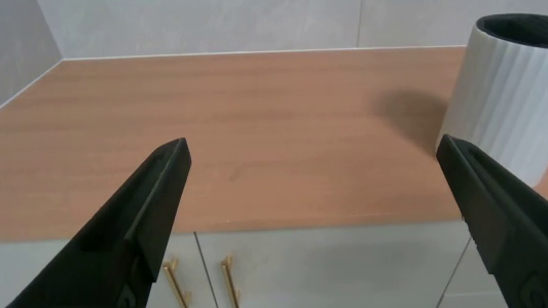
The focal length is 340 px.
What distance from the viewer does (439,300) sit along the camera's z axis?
23.53 inches

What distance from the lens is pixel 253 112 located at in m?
0.653

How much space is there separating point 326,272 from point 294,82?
42.1 centimetres

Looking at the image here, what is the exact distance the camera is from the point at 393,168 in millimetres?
492

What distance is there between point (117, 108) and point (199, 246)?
0.380 meters

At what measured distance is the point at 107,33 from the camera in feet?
2.926

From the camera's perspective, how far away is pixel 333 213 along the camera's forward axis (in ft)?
1.406

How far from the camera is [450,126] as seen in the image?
471 millimetres

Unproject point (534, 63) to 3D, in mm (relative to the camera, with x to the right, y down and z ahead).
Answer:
(279, -98, 345)

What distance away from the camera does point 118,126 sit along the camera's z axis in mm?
634

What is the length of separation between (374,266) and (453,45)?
708 millimetres

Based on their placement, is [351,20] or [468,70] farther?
[351,20]

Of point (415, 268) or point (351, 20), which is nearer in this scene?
point (415, 268)

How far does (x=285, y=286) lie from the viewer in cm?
55.1

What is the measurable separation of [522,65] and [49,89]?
0.897 meters

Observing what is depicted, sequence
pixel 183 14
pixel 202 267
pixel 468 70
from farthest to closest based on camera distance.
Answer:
pixel 183 14 → pixel 202 267 → pixel 468 70

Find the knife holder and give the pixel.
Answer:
(523, 90)

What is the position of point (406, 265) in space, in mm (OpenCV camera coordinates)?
(210, 177, 514)
